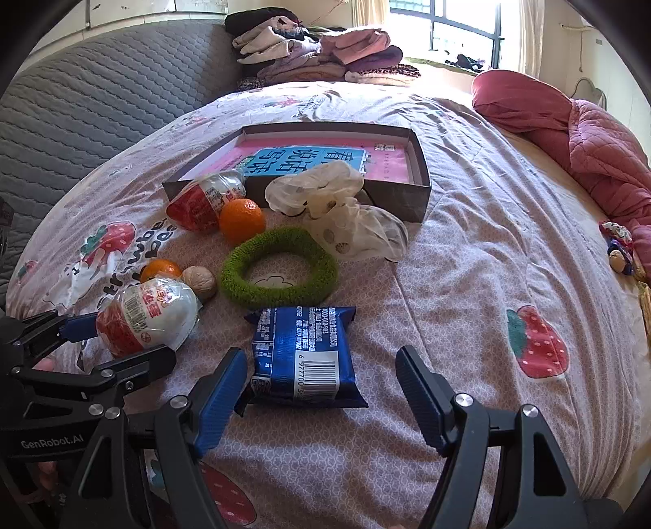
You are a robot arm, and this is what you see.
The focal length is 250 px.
Question: distance camera the point at [337, 151]
Answer: approx. 32.3 cm

Question: distance camera the point at [289, 403]
Answer: approx. 11.5 cm

Question: distance camera the point at [385, 225]
Answer: approx. 16.4 cm

Question: distance camera the point at [320, 161]
Answer: approx. 29.9 cm

Question: distance camera the point at [316, 444]
Answer: approx. 11.0 cm

Question: distance camera the point at [430, 354]
Answer: approx. 13.6 cm

Question: Is the point at [185, 346] less than 6 cm from the camera? Write 1 for yes and 0 for no.
Answer: 0

